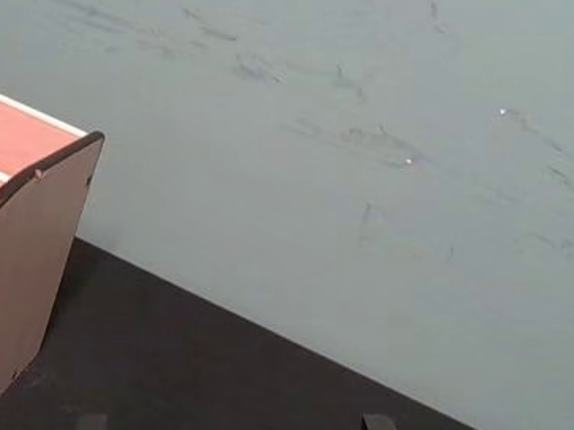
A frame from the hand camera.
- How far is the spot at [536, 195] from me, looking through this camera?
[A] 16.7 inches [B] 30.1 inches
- A
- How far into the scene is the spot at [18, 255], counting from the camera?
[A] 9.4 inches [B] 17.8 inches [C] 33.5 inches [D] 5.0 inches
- A
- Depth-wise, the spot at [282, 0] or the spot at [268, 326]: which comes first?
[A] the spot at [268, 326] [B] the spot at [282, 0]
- B
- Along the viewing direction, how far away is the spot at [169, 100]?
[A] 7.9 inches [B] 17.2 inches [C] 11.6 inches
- B
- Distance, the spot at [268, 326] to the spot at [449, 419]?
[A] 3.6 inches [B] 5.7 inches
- B
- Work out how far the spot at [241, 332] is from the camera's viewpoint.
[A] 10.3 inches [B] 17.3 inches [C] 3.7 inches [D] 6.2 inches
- B
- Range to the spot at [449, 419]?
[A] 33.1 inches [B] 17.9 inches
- B
